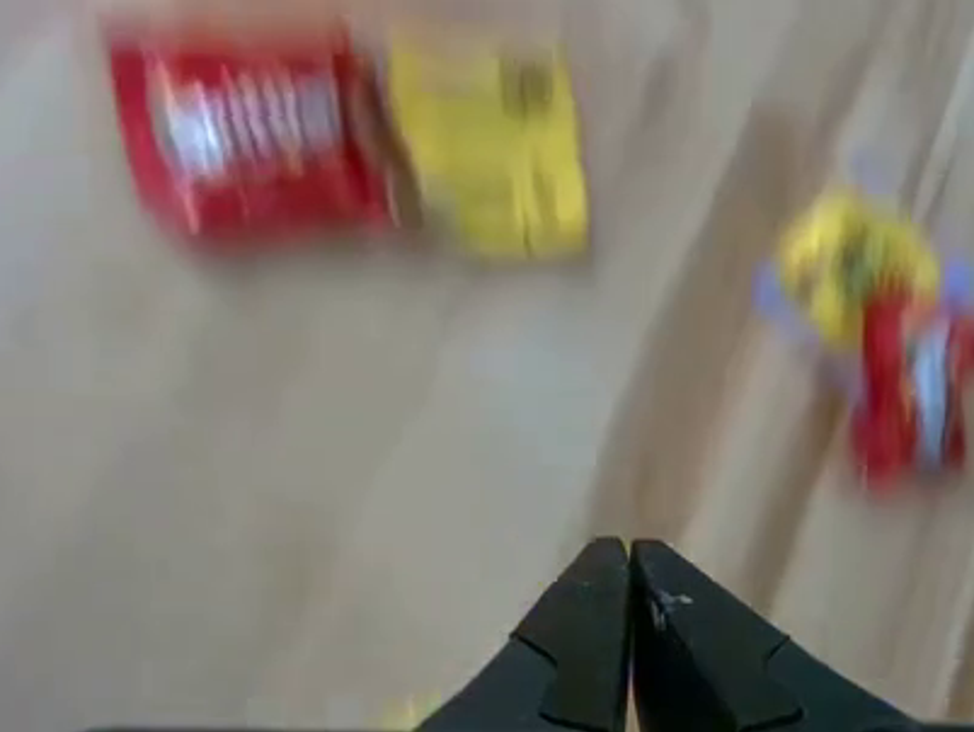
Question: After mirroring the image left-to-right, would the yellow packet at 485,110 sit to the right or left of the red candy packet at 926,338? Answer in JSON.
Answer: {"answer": "right"}

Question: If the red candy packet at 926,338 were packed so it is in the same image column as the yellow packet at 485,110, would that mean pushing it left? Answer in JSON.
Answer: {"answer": "yes"}

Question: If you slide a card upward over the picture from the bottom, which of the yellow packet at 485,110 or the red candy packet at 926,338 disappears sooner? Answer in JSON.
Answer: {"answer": "the red candy packet"}

